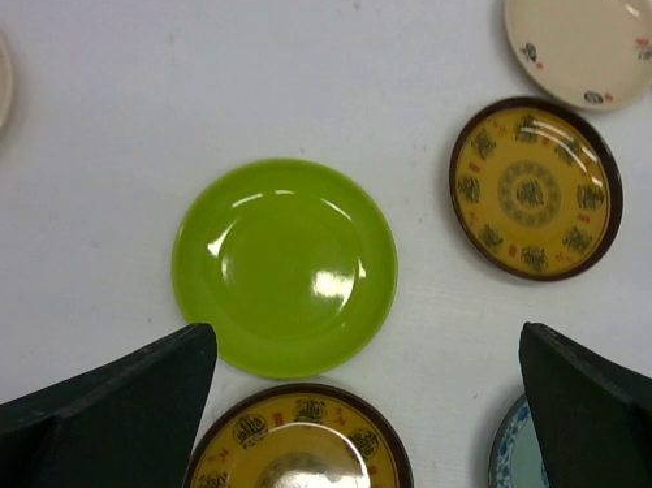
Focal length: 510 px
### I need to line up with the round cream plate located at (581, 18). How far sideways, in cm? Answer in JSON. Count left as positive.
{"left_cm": -17.8}

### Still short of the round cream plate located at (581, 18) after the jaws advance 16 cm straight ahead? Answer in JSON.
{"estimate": true}

